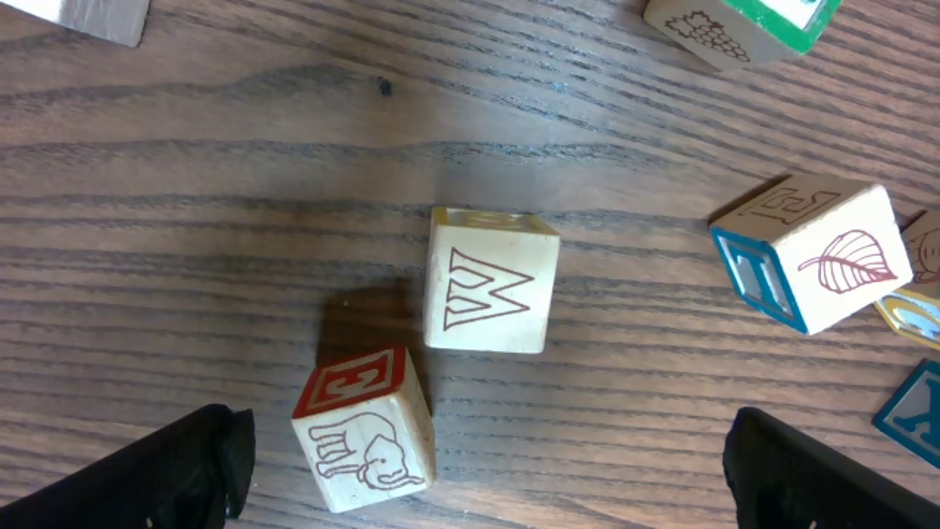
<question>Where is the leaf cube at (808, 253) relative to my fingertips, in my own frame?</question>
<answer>8.5 centimetres right, then 2.3 centimetres up, then 3.7 centimetres forward.</answer>
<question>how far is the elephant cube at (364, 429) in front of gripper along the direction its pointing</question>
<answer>~1.9 centimetres.</answer>
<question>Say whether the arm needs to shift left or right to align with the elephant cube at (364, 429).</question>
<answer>Left.</answer>
